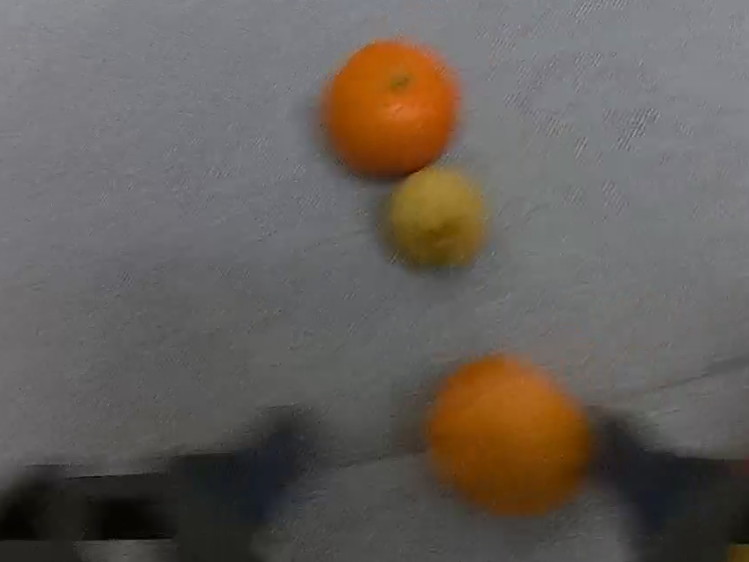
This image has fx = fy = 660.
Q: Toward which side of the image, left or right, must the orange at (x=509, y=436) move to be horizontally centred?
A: Left.
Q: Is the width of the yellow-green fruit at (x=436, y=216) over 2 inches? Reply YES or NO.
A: NO.
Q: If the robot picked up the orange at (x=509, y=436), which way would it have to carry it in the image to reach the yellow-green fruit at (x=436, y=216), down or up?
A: Up.
